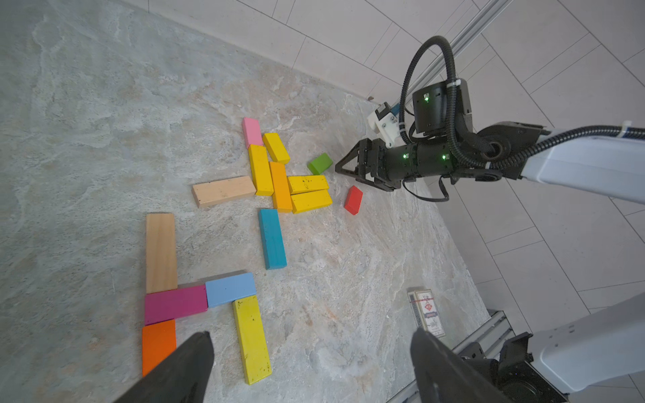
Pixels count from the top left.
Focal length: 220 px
[INFO] Vertical direction from the tool axis to the long yellow block at (256,363) in wrist view: down
[INFO] the long yellow block at (256,363) horizontal side vs hand: left
[INFO] the plain wood block at (211,193) sideways distance from gripper: left 14.4 cm
